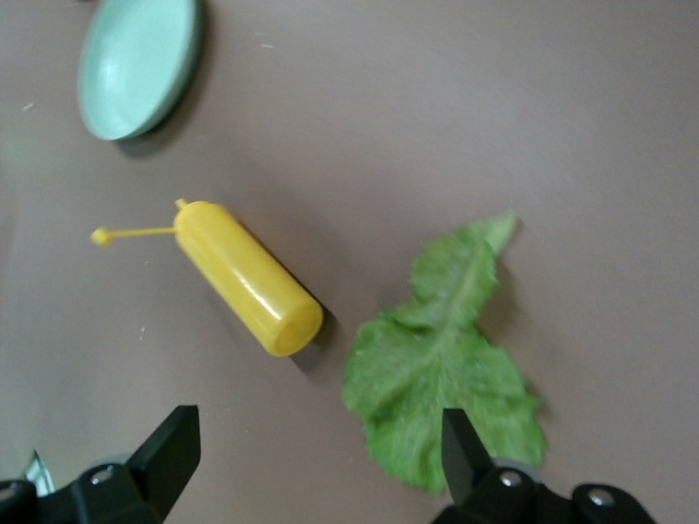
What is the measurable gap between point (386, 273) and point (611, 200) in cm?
13.7

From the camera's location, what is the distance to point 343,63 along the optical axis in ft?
1.060

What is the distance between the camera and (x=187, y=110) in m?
0.422

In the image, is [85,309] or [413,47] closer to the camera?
[413,47]

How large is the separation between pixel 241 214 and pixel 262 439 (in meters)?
0.184

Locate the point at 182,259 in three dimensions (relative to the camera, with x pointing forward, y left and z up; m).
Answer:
(0.401, 0.161, 0.004)

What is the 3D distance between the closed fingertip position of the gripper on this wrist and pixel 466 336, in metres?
0.112

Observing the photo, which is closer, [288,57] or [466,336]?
[466,336]

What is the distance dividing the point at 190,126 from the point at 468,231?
305 millimetres

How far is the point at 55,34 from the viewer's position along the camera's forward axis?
61.4 centimetres

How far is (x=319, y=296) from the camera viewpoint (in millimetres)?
312

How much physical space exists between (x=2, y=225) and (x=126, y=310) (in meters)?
0.371

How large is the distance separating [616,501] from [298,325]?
0.214 m

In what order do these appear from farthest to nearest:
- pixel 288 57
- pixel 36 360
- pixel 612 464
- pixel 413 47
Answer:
pixel 36 360 → pixel 288 57 → pixel 413 47 → pixel 612 464

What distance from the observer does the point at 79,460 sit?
1.514ft

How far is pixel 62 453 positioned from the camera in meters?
0.480

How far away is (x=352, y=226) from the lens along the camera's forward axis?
0.997 ft

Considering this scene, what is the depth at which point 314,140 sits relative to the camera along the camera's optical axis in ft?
1.086

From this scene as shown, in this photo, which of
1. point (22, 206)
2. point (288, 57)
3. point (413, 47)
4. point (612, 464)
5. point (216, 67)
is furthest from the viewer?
point (22, 206)

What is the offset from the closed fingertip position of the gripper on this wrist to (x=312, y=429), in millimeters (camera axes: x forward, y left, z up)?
(139, 17, -59)

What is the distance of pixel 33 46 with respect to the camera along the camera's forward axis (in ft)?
2.135

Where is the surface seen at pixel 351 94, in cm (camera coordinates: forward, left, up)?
(31.6, 0.1, 12.7)

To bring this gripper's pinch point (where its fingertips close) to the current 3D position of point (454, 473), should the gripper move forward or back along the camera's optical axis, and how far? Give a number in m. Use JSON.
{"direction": "back", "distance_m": 0.035}

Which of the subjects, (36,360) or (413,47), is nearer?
(413,47)

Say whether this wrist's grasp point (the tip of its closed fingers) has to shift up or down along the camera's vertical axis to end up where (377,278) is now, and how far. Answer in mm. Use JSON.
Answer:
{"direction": "up", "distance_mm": 49}

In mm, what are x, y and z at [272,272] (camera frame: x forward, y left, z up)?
(299, 56, -6)

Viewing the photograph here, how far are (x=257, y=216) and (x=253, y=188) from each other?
26mm
